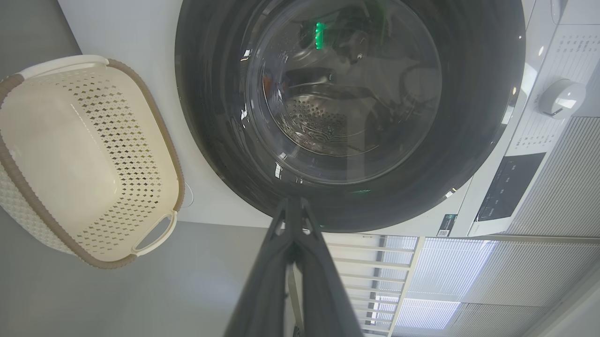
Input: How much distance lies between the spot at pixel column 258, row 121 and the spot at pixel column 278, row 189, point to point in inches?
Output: 4.9 inches
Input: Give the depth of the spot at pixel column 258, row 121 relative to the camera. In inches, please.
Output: The depth is 14.9 inches.
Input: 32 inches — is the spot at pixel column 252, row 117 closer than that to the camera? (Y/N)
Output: Y
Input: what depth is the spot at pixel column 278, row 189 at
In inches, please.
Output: Looks like 16.2 inches.
